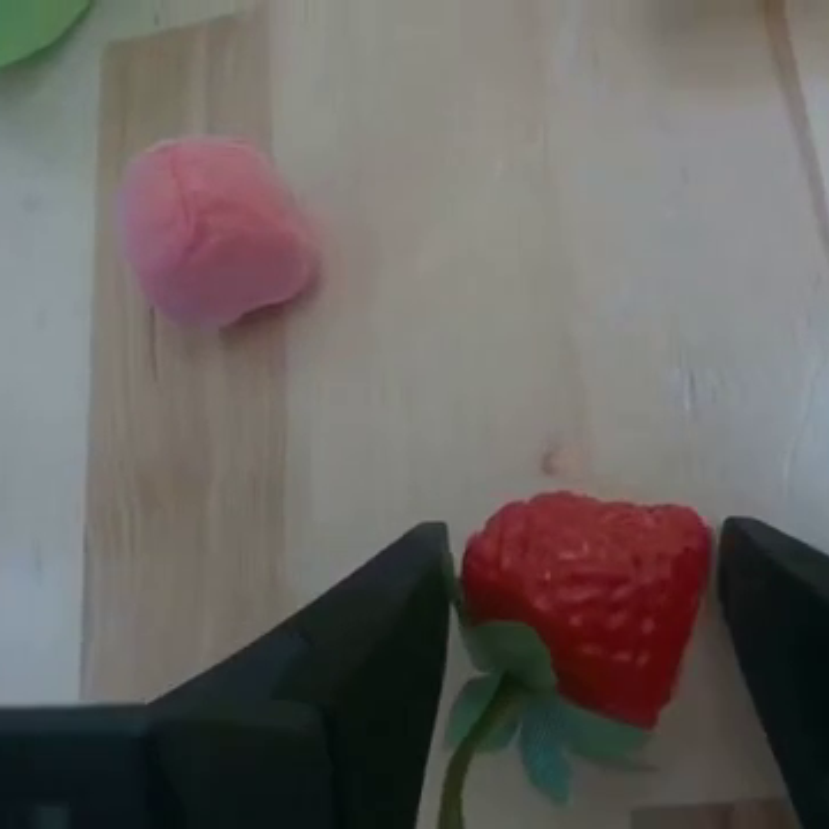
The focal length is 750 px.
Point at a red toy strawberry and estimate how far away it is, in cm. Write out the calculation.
Pixel: (583, 565)
Opposite edges: (476, 658), (678, 671)
Size in the image = √((678 − 476)² + (671 − 658)²) = 202 px
True size ≈ 2.7 cm
Distance = focal length × true size / size in the image = 750 × 2.7 / 202 = 10.0 cm
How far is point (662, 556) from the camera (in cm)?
9.7
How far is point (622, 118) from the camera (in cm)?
13.1
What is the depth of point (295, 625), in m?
0.072
